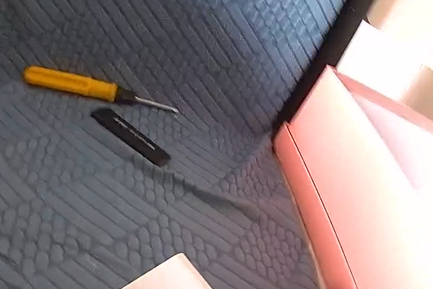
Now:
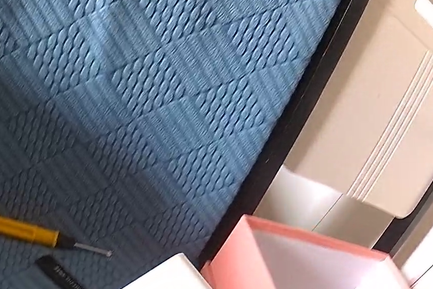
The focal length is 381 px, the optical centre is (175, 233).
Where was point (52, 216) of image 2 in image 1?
[110, 66]
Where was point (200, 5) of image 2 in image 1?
out of view
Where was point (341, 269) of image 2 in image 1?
[422, 150]
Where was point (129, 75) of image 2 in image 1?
out of view
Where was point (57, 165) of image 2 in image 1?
[117, 5]
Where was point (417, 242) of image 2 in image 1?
out of view
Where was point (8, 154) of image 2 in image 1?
out of view
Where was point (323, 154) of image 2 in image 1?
[406, 15]
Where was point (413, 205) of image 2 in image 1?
out of view
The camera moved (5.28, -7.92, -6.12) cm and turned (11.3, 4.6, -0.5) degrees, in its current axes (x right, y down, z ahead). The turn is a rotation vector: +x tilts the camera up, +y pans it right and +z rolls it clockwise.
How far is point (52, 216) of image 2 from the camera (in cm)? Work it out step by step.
Match in image 1: (110, 66)
Lens distortion: too large to triangulate
Estimated depth ≈ 45.3 cm
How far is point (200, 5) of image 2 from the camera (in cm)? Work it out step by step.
Match in image 1: out of view, so can't triangulate
Estimated depth ≈ 32.6 cm
